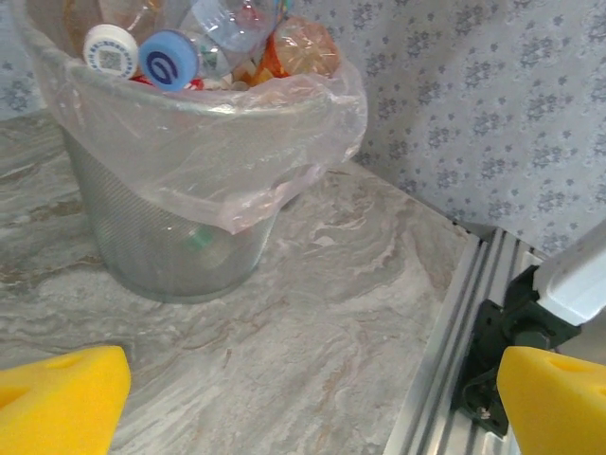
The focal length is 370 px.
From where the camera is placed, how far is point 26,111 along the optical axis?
0.585 m

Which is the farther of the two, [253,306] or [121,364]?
[253,306]

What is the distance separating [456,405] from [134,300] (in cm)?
40.9

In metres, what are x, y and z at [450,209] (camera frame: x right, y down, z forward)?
(0.299, -0.038, 0.778)

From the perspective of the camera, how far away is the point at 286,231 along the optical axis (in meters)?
0.570

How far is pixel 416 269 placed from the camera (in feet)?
1.951

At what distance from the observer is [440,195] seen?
0.772m

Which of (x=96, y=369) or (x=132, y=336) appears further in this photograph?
(x=132, y=336)

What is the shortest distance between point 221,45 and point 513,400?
0.325m

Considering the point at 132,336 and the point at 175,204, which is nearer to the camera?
the point at 175,204

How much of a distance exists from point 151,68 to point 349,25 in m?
0.576

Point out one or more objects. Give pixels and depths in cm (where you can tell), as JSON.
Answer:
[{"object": "clear liner", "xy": [241, 142]}, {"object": "blue cap", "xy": [169, 59], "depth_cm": 21.4}, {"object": "white cap", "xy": [110, 49], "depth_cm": 22.4}]

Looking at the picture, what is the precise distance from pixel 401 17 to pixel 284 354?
58.6 cm

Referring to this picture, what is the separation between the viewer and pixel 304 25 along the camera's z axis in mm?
317

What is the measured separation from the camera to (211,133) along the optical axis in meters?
0.248

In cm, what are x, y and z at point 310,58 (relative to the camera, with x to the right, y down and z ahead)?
(0.2, -14.1, 30.8)

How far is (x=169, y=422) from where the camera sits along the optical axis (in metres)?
0.357

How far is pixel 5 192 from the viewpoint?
0.478 meters
